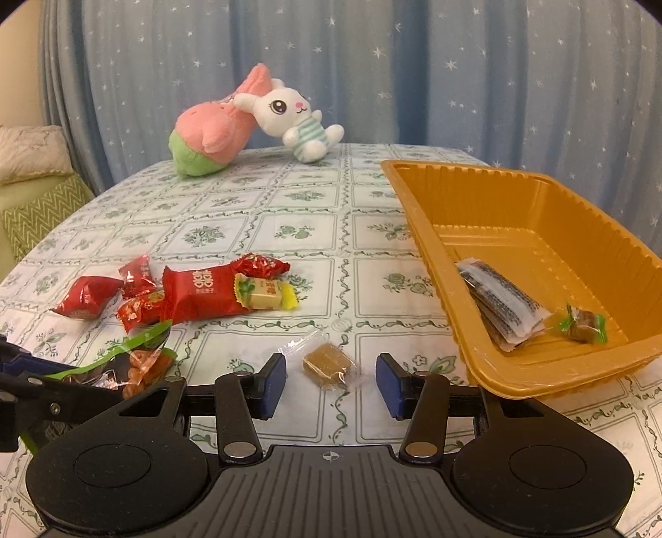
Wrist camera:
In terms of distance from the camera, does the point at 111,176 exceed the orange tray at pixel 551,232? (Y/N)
Y.
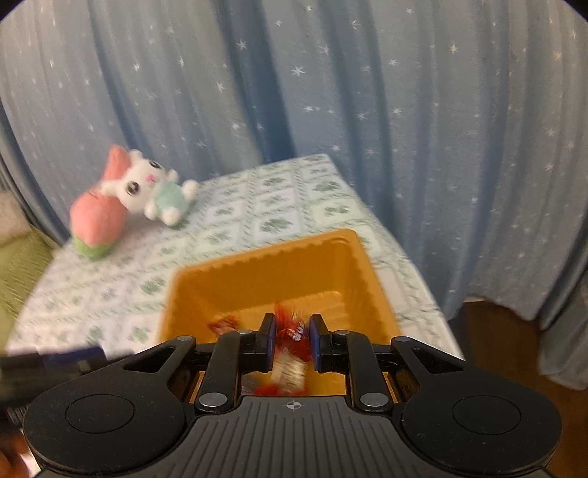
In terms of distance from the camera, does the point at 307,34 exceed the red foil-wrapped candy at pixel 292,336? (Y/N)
Y.
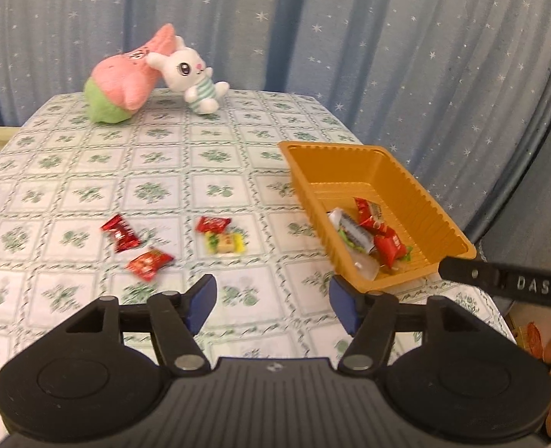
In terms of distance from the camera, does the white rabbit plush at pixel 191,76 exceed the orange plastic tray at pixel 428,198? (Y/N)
Y.
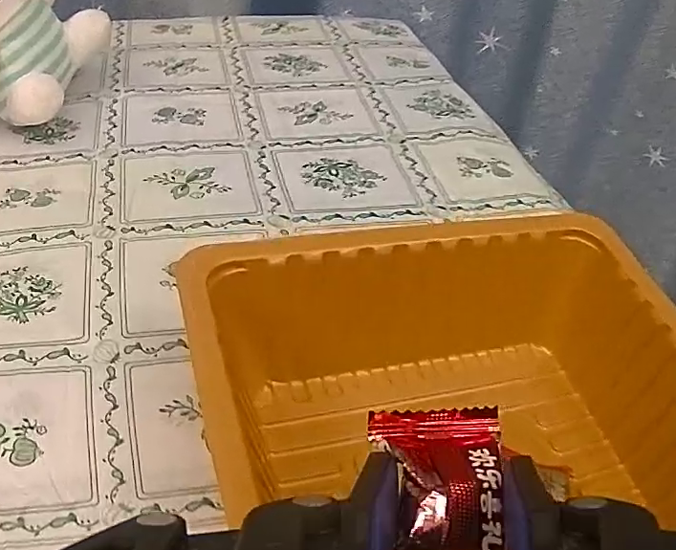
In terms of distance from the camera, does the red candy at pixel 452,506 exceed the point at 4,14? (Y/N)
N.
